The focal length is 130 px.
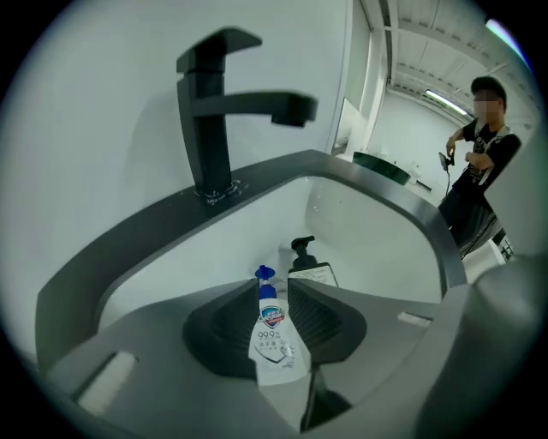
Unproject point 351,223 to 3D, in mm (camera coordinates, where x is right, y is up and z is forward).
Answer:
(165, -11, 255)

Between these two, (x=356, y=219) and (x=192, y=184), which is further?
(x=356, y=219)

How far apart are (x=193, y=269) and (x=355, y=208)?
0.973ft

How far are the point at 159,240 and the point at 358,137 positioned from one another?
7.360 feet

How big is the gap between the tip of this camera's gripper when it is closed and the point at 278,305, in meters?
0.087

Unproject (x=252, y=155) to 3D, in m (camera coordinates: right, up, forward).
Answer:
(-0.047, 0.130, 0.250)

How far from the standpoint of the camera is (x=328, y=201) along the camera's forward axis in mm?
275

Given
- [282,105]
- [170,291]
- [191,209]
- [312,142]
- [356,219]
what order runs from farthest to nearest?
[312,142], [356,219], [191,209], [170,291], [282,105]

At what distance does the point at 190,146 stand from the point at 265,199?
0.380 feet

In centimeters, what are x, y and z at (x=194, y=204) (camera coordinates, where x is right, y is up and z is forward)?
(-10.0, 1.7, 14.6)

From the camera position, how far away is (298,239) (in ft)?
0.786

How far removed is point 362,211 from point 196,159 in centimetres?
29.8

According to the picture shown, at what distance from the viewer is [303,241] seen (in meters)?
0.238

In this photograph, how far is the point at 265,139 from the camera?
0.255 m

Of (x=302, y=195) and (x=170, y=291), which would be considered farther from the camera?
(x=302, y=195)

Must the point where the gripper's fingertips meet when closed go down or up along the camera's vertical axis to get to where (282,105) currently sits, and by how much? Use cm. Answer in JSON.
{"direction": "up", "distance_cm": 11.7}

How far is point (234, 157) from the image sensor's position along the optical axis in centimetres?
21.8

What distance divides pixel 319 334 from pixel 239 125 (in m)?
0.283

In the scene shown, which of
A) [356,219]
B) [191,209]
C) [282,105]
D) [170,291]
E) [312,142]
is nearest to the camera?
[282,105]

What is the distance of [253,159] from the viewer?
10.14 inches

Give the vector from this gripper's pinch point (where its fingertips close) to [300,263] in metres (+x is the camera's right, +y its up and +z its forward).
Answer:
(0.035, -0.022, 0.096)

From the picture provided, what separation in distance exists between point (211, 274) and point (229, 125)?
0.222m

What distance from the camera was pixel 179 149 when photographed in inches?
5.65

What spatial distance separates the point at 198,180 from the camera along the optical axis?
146 mm

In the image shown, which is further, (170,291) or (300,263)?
(300,263)

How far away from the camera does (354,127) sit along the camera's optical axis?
141.6 centimetres

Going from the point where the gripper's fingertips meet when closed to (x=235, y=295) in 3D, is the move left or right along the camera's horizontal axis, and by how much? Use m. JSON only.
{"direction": "left", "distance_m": 0.033}
